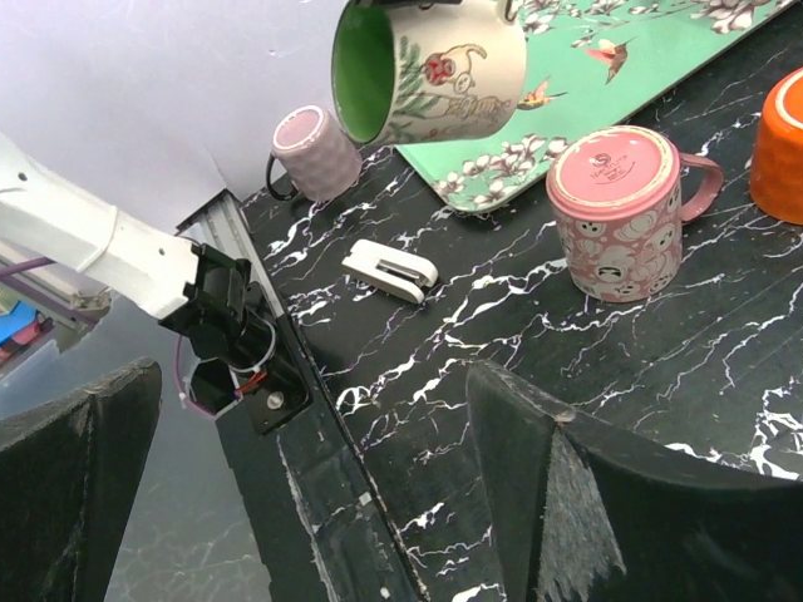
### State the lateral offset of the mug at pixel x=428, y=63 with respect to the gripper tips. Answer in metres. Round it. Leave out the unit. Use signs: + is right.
0.07

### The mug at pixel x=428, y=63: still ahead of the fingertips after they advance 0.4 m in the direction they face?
no

